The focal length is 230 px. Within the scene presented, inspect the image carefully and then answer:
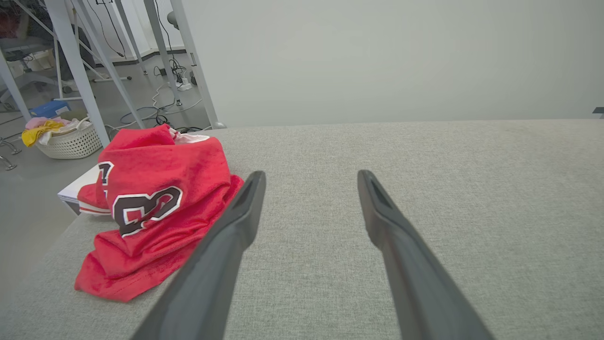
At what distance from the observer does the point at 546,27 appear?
509mm

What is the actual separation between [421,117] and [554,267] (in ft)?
1.777

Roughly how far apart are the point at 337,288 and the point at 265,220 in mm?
107

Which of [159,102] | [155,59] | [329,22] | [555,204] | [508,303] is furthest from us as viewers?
[155,59]

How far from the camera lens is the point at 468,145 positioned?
0.359 meters

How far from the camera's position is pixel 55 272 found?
246mm

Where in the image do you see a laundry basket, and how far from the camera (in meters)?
(66, 139), 0.994 meters

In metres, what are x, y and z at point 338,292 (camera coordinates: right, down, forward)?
(0.033, 0.117, 0.205)

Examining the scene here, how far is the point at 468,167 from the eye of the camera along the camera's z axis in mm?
314

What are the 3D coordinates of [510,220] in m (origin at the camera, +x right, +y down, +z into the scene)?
(0.228, 0.064, 0.244)

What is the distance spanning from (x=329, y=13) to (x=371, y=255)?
53.7 centimetres

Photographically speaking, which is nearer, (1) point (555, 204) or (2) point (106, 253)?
(2) point (106, 253)

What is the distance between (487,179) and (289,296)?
0.284 metres

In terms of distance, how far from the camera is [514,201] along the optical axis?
263 mm

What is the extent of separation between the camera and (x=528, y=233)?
9.08 inches

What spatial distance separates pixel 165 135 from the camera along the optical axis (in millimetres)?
264

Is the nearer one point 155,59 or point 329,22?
point 329,22

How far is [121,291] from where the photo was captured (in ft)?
0.670
